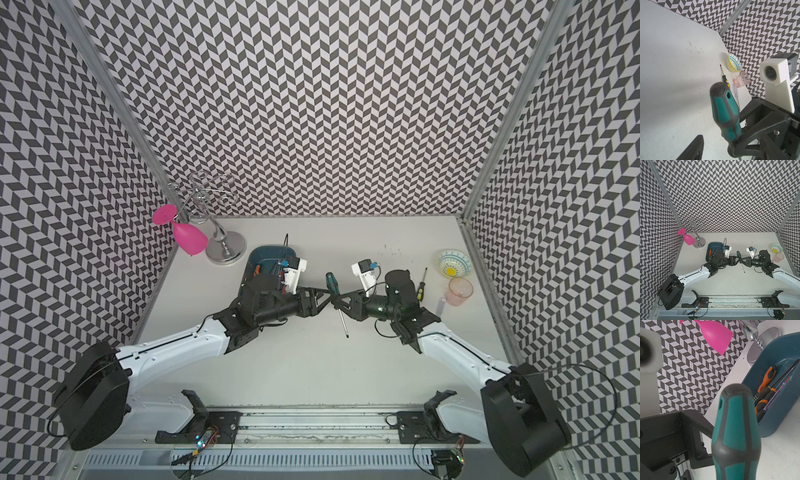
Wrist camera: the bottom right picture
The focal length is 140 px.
<question>What's the distance between point (751,441) and point (781,400) in meters?</question>
<answer>0.227</answer>
<question>What's the distance between point (794,424) and point (719,429) in meters?</question>
<answer>0.252</answer>
<question>What's the distance between point (742,454) and point (718,448) in meters?</question>
<answer>0.012</answer>
<question>Out of point (740,354) and point (742,454), which is closer in?</question>
<answer>point (742,454)</answer>
